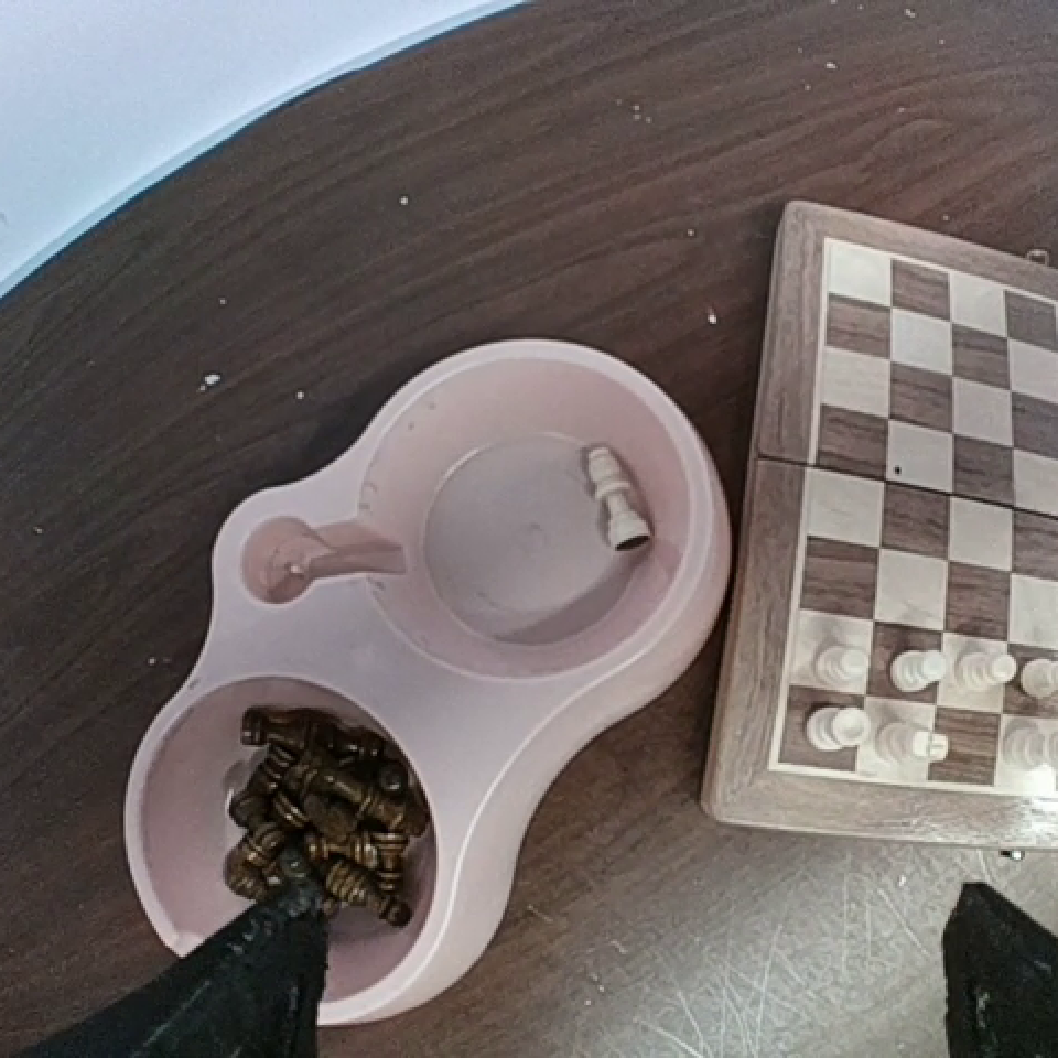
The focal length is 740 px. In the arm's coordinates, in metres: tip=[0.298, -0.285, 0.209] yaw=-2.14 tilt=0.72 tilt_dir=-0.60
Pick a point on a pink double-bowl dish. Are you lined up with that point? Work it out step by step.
Pink double-bowl dish: at (430, 589)
Going straight down, the gripper lands at: (625, 830)
Gap right in the image ≈ -0.079 m
Gap up in the image ≈ 0.094 m
Image right, in the arm's axes = (cos(yaw), sin(yaw)) = (cos(-2.14), sin(-2.14)) = (-0.539, -0.842)
Image up, in the arm's axes = (-sin(yaw), cos(yaw)) = (0.842, -0.539)
Move = gap right × image right + gap up × image up = -0.079 × (-0.539, -0.842) + 0.094 × (0.842, -0.539) = (0.122, 0.016) m
Target = tip + move = (0.298, -0.285) + (0.122, 0.016) = (0.420, -0.269) m
Distance to move = √(0.122² + 0.016²) = 0.123 m
Lined up (within 0.02 m)? 0.123 ≥ 0.02, so no
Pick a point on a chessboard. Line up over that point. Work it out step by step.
Chessboard: at (1010, 461)
Going straight down, the gripper lands at: (625, 830)
Gap right in the image ≈ 0.169 m
Gap up in the image ≈ 0.148 m
Image right, in the arm's axes = (cos(yaw), sin(yaw)) = (cos(-2.14), sin(-2.14)) = (-0.539, -0.842)
Image up, in the arm's axes = (-sin(yaw), cos(yaw)) = (0.842, -0.539)
Move = gap right × image right + gap up × image up = 0.169 × (-0.539, -0.842) + 0.148 × (0.842, -0.539) = (0.034, -0.222) m
Target = tip + move = (0.298, -0.285) + (0.034, -0.222) = (0.332, -0.507) m
Distance to move = √(0.034² + (-0.222)²) = 0.225 m
Lined up before the move (within 0.02 m)? 0.225 ≥ 0.02, so no
